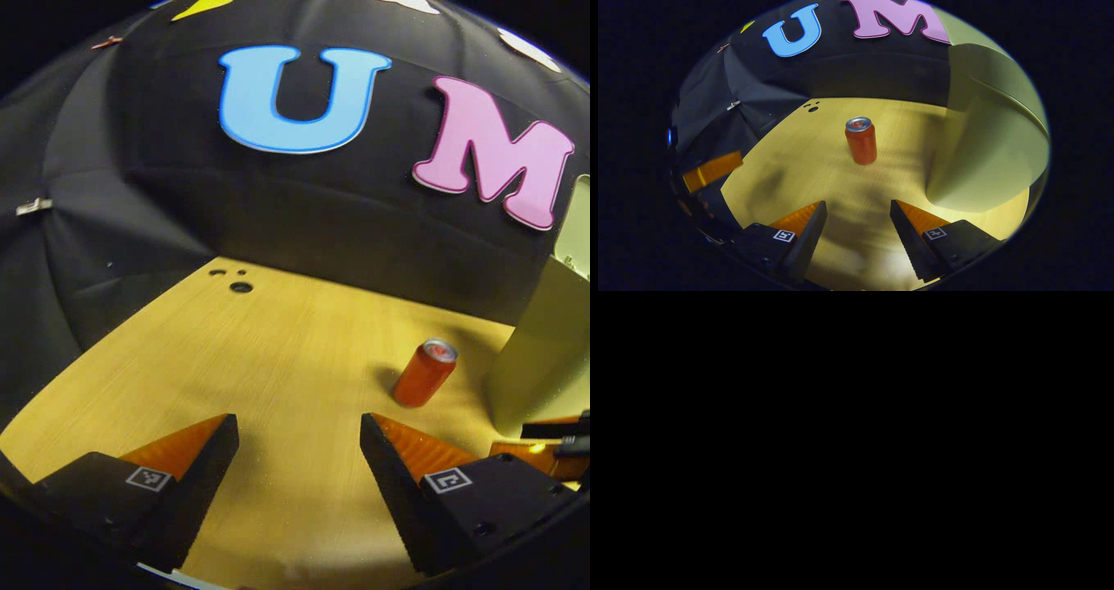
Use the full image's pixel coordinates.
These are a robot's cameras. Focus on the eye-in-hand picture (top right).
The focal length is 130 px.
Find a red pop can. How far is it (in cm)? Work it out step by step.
Location: (861, 140)
Edges: (847, 141), (875, 140)
Size in pixels = √((875 - 847)² + (141 - 140)²) = 28 px
Physical size ≈ 6.0 cm
Distance from the camera = focal length · physical size / size in pixels = 130 · 6.0 / 28 = 27.9 cm
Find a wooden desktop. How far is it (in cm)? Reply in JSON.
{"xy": [792, 161], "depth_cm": 37.3}
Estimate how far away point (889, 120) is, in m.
0.424
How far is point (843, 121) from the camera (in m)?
0.477
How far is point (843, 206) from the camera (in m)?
0.248
